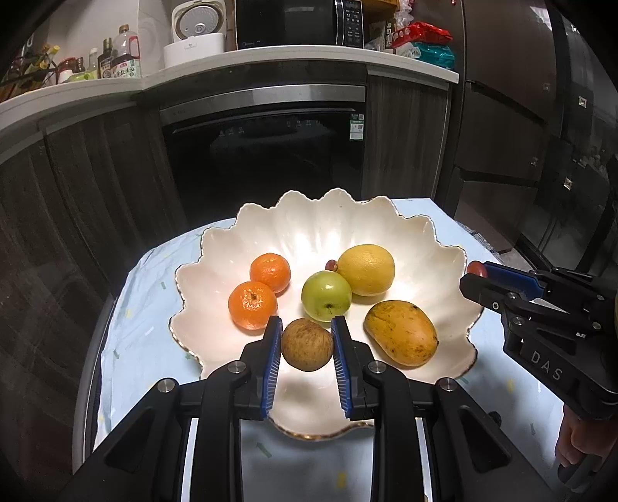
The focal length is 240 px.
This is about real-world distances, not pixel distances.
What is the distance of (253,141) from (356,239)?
1.541 ft

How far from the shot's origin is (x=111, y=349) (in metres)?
0.189

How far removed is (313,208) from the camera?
12.23 inches

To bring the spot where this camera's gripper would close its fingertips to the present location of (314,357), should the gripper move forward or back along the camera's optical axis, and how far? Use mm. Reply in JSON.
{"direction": "back", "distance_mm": 30}

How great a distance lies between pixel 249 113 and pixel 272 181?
224 mm

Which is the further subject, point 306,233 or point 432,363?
point 306,233

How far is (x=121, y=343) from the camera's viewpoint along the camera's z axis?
0.198 metres

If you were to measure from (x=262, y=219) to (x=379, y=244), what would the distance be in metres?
0.153

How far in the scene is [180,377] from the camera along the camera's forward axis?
18.6 centimetres

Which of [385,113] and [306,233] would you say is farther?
[385,113]

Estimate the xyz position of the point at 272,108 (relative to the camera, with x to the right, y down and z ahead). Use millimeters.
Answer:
(-90, -413, 539)

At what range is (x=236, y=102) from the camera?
507 mm

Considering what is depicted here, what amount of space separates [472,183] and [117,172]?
1.050m

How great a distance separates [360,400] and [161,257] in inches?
13.77

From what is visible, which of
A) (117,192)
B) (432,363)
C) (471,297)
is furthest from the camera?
(117,192)

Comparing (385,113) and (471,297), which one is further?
(385,113)

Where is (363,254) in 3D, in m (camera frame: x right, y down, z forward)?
(0.055, -0.008, 0.228)

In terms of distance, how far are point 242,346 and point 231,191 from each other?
0.586 metres

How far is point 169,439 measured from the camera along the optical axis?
0.042 meters

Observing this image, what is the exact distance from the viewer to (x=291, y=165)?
0.666 m

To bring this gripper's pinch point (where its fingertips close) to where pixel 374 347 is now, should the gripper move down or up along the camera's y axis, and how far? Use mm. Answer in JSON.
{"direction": "down", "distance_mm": 45}

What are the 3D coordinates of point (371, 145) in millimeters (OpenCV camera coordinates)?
(205, -366, 663)

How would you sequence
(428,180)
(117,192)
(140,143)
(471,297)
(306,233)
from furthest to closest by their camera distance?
(428,180) → (140,143) → (117,192) → (306,233) → (471,297)

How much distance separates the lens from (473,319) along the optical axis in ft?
0.528

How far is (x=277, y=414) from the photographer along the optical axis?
0.126 m

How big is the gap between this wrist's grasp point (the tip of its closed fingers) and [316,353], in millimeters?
30

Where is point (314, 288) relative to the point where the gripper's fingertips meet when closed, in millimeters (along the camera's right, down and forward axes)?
(7, -11, 80)
